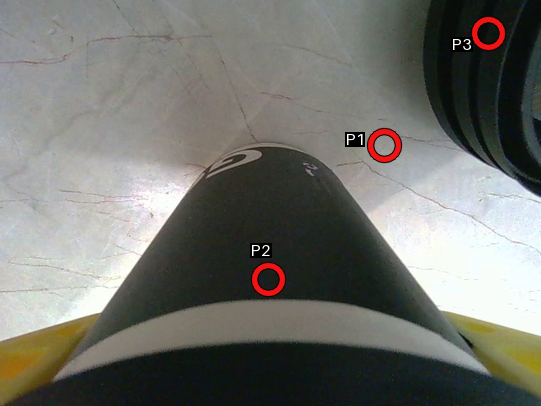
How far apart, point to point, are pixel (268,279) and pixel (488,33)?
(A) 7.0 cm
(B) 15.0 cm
A
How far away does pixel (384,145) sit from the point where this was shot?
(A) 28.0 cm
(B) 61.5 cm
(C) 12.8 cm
C
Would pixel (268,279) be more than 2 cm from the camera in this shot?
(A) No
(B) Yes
B
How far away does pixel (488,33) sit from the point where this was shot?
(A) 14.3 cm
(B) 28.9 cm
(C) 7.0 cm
C
